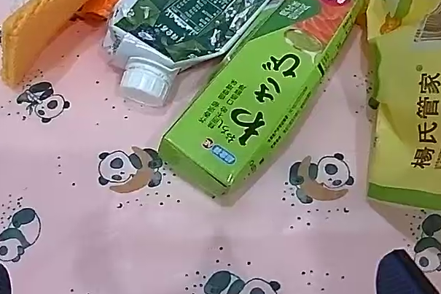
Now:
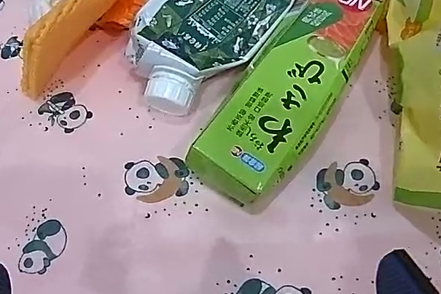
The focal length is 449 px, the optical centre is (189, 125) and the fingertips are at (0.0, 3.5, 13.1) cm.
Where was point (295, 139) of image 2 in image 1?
[267, 132]
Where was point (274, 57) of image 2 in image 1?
[250, 50]
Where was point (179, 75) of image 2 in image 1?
[155, 66]
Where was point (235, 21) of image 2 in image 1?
[213, 13]
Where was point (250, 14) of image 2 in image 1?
[228, 6]
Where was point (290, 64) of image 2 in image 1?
[265, 57]
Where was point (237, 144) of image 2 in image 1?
[208, 136]
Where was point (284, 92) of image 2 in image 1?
[258, 85]
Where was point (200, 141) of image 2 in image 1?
[172, 133]
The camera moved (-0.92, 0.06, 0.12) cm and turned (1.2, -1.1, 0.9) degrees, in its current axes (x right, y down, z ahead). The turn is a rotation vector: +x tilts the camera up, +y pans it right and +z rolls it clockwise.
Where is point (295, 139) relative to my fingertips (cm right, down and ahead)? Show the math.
Match in image 1: (267, 132)
Lens distortion: small
Without the rotation = (267, 132) rotated by (-1.2, 1.1, -0.9) degrees = (276, 140)
Shift in x = 276 − 295 = -19 px
Pixels from centre = 276 − 189 = 87 px
Depth = (focal length × move right − pixels from centre × move ahead) / shift = (449 × (-0.92) − 87 × 0.12) / (-19) = (-413.08 − 10.44) / (-19) = -423.52 / (-19) = 22.3 cm
Right of the camera = (x − centre x) × depth / focal length = (295 − 189) × 22.3 / 449 = 5.3 cm
Down from the camera = (y − centre y) × depth / focal length = (139 − 125) × 22.3 / 449 = 0.7 cm
Offset = (right, down, depth) − fingertips = (5.3, 0.7, 22.3) − (0.0, 3.5, 13.1) = (5.3, -2.8, 9.2) cm
Would the fingertips close on that exact spot? no
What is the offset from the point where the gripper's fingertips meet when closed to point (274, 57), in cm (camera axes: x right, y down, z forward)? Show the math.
Match in image 1: (250, 50)
Lens distortion: small
Without the rotation = (250, 50) rotated by (-1.2, 1.1, -0.9) degrees = (257, 58)
Shift in x = 257 − 274 = -17 px
Pixels from centre = 257 − 189 = 68 px
Depth = (focal length × move right − pixels from centre × move ahead) / shift = (449 × (-0.92) − 68 × 0.12) / (-17) = (-413.08 − 8.16) / (-17) = -421.24 / (-17) = 24.8 cm
Right of the camera = (x − centre x) × depth / focal length = (274 − 189) × 24.8 / 449 = 4.7 cm
Down from the camera = (y − centre y) × depth / focal length = (57 − 125) × 24.8 / 449 = -3.8 cm
Offset = (right, down, depth) − fingertips = (4.7, -3.8, 24.8) − (0.0, 3.5, 13.1) = (4.7, -7.3, 11.7) cm
Would the fingertips close on that exact spot? no
